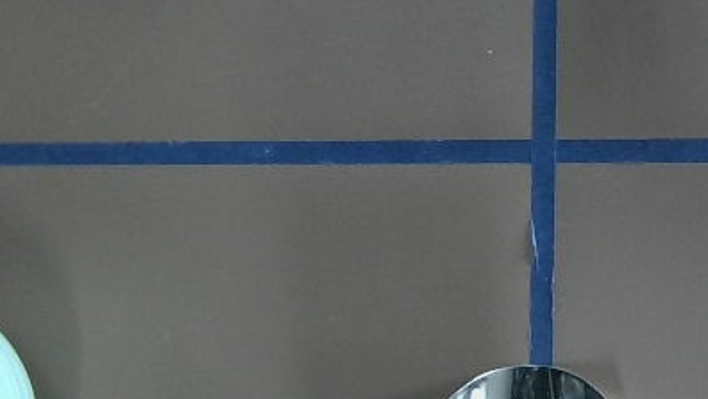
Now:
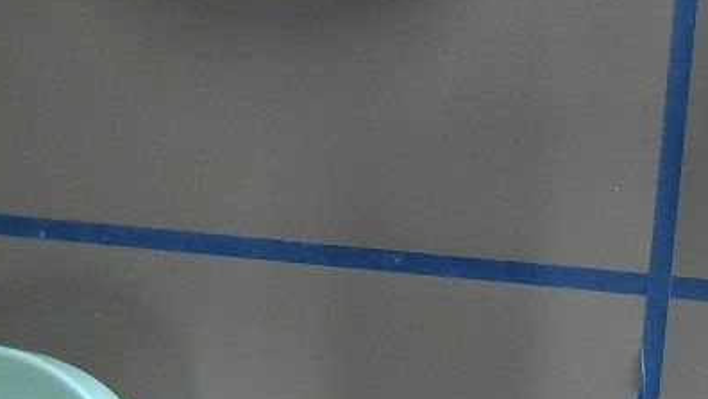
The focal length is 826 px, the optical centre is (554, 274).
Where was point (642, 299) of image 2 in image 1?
[527, 167]
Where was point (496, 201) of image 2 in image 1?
[365, 78]
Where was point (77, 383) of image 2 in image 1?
out of view
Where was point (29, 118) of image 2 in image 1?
out of view
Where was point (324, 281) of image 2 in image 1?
[194, 180]
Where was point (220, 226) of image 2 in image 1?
[83, 133]
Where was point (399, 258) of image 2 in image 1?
[270, 148]
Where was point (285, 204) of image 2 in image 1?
[146, 103]
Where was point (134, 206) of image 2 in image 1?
out of view
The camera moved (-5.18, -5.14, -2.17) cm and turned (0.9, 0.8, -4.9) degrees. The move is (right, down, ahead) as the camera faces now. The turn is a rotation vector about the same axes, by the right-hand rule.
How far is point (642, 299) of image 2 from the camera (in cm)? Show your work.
Match in image 1: (527, 167)
Lens distortion: small
Without the rotation = (527, 167) rotated by (-0.9, -0.8, 4.9) degrees = (524, 178)
Parallax in y = 178 - 299 = -121 px
Pixels from centre = 178 - 274 = -96 px
Depth = (focal length * move down - pixels from centre * move ahead) / parallax = (826 * (-5.14) - (-96) * (-2.17)) / (-121) = (-4245.64 - 208.32) / (-121) = -4453.96 / (-121) = 36.8 cm
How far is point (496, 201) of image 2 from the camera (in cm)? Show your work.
Match in image 1: (365, 78)
Lens distortion: small
Without the rotation = (365, 78) rotated by (-0.9, -0.8, 4.9) degrees = (370, 75)
Parallax in x = 370 - 496 = -126 px
Pixels from centre = 370 - 554 = -184 px
Depth = (focal length * move right - pixels from centre * move ahead) / parallax = (826 * (-5.18) - (-184) * (-2.17)) / (-126) = (-4278.68 - 399.28) / (-126) = -4677.96 / (-126) = 37.1 cm
